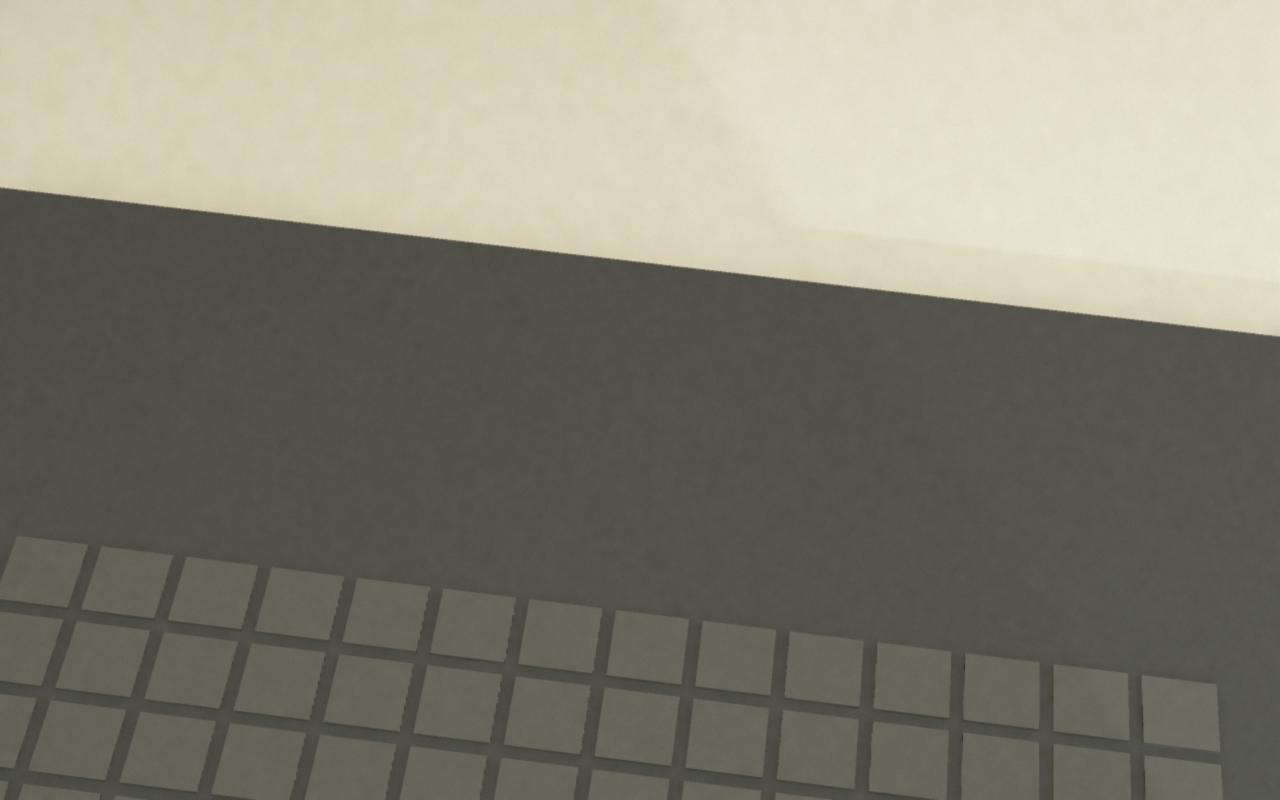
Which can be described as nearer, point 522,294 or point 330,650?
point 330,650

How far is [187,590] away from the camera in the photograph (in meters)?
0.430

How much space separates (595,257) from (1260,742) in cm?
19.2

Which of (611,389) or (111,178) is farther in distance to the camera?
(111,178)

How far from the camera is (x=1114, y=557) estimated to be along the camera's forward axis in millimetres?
445

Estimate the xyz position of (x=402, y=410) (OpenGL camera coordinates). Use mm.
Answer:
(-55, -2, -462)

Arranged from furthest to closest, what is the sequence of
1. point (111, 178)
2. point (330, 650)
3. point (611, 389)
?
point (111, 178) → point (611, 389) → point (330, 650)

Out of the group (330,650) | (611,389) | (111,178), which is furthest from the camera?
(111,178)

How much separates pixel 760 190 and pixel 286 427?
0.144 m

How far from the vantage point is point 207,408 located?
46.0 cm

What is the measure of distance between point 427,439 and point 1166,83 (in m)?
0.237

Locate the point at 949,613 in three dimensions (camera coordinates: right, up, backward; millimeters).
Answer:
(68, -47, -435)

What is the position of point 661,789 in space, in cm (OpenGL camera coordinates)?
(0.4, -8.0, -40.7)

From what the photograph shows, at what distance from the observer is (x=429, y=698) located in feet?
1.369

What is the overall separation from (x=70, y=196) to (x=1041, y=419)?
0.804ft

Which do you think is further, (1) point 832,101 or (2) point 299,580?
(1) point 832,101

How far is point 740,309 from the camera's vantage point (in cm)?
48.3

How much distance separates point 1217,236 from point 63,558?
0.299 meters

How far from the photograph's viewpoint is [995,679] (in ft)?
1.393

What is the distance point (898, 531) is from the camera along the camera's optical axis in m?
0.447

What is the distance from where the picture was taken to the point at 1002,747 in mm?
415

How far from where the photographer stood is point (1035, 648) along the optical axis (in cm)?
43.1

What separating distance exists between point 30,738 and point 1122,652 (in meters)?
0.232
